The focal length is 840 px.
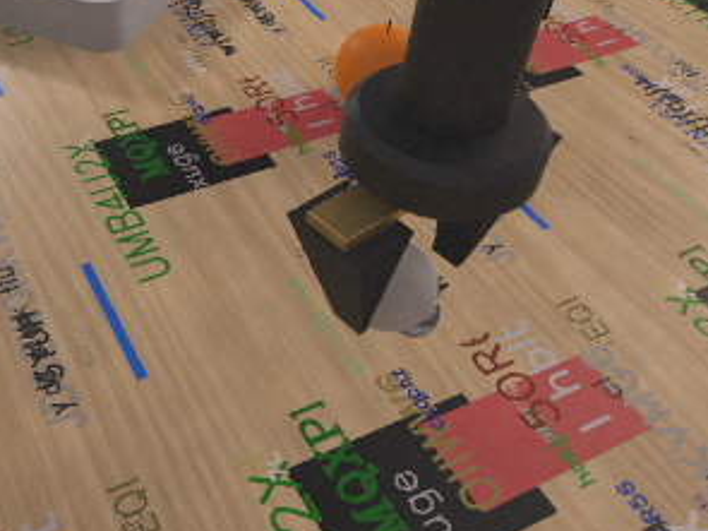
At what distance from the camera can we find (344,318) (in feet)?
1.26

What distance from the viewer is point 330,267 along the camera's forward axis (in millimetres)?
341

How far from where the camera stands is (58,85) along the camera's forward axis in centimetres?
65.5

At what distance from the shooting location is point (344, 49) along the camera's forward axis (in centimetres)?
64.7

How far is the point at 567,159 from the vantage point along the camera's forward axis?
0.67m

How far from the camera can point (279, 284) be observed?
1.771ft

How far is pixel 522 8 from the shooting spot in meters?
0.28

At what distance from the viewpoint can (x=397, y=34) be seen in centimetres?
64.2
